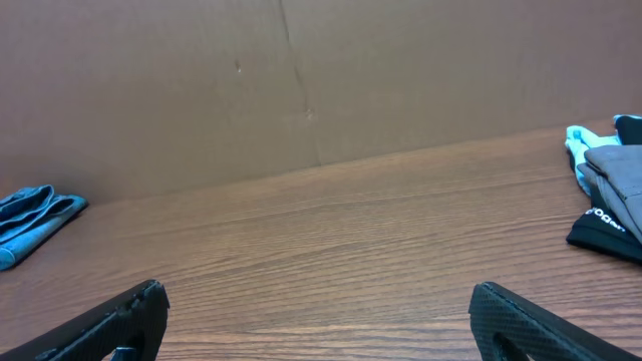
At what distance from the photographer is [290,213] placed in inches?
20.16

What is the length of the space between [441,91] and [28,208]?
82.2cm

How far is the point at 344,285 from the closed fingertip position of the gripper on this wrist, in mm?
267

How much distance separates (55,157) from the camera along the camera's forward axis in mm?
697

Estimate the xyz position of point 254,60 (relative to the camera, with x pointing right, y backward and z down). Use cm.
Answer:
(-11.0, -56.0, -20.5)

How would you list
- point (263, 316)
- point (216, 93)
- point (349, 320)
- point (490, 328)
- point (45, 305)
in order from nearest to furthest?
point (490, 328), point (349, 320), point (263, 316), point (45, 305), point (216, 93)

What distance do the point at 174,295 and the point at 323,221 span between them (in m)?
0.215

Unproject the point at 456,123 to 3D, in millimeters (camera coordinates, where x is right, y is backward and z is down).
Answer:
(249, -581, -99)

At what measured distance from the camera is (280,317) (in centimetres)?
32.9

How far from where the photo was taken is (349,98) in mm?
577

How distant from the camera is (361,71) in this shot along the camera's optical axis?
0.554 meters

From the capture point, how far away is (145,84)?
1.957 ft

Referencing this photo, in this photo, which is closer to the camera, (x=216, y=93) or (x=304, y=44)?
(x=304, y=44)

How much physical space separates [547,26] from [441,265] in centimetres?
42.9

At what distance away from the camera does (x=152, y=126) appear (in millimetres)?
637

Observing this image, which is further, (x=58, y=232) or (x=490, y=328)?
(x=58, y=232)

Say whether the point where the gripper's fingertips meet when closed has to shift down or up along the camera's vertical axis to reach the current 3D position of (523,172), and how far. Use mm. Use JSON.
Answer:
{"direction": "up", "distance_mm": 44}

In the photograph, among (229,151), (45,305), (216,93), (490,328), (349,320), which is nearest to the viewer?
(490,328)

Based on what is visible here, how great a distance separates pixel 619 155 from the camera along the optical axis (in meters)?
0.340

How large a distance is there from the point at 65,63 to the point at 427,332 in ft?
2.375

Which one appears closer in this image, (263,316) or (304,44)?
(263,316)

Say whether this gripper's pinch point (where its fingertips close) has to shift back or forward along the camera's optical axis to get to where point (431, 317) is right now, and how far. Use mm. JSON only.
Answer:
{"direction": "forward", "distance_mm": 194}

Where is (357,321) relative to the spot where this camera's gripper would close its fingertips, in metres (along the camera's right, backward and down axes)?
(0.037, -0.209, 0.098)

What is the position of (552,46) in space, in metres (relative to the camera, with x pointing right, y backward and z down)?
(0.372, -0.511, -0.211)

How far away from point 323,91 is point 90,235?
51.4 cm

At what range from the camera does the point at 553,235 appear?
340 millimetres

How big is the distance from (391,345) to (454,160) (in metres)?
0.352
